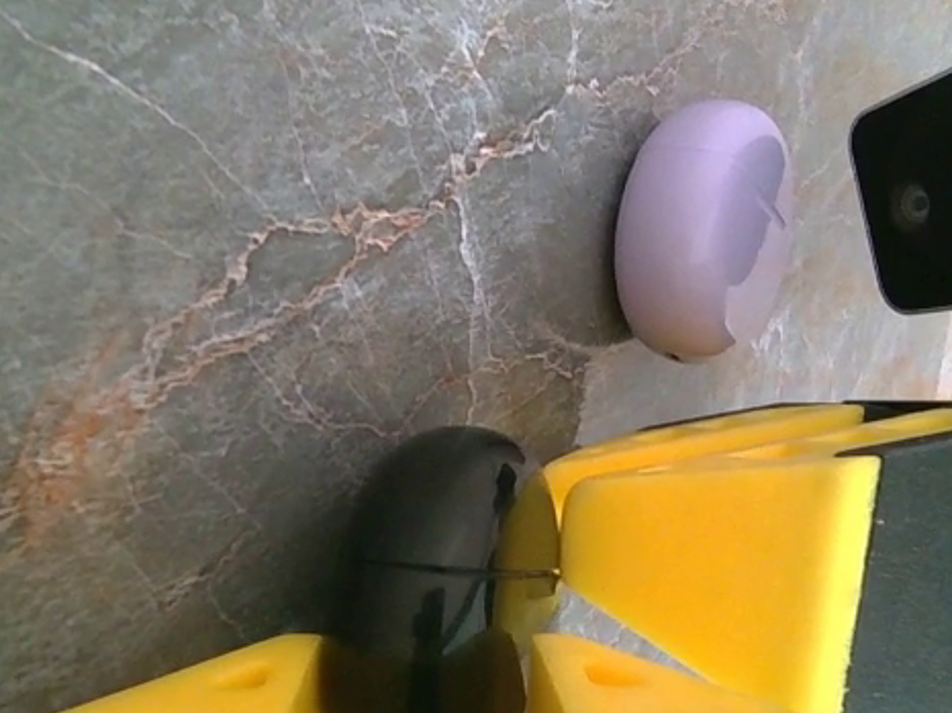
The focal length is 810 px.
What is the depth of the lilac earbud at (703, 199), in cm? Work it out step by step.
True size: about 4.6 cm
Edge pixels: (699, 358), (706, 101)
Size in pixels = sqrt((706 - 699)^2 + (358 - 101)^2) = 257 px
Distance = focal length * true size / size in pixels = 810 * 4.6 / 257 = 14.5 cm
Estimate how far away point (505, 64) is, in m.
0.116
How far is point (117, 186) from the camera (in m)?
0.075
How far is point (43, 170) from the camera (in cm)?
7.0
